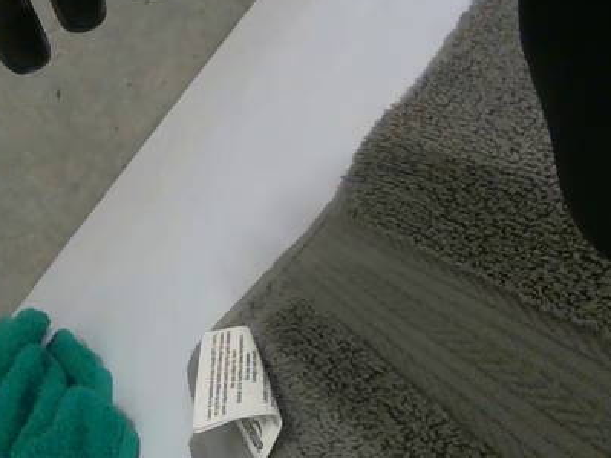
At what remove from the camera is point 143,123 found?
0.63 m

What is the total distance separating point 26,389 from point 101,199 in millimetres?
338

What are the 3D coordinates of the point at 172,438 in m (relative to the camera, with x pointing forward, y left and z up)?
(0.263, 0.059, -0.092)

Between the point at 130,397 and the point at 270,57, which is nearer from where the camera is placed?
the point at 130,397

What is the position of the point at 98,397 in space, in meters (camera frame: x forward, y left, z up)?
(0.305, 0.107, -0.087)

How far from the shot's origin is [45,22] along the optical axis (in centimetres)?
56.0

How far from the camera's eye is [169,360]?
0.998 ft

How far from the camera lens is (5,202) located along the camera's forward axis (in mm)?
590

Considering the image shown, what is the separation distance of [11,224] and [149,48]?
0.763 feet

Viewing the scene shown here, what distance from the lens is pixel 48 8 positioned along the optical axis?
55.7 cm

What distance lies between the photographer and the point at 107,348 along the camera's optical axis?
37.3cm

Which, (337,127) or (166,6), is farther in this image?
(166,6)

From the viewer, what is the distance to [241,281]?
29.8cm

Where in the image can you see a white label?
[231, 392]

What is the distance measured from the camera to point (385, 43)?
0.34m

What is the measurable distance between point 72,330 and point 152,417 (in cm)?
18.9

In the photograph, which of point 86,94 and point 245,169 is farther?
point 86,94

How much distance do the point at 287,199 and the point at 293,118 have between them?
75 mm
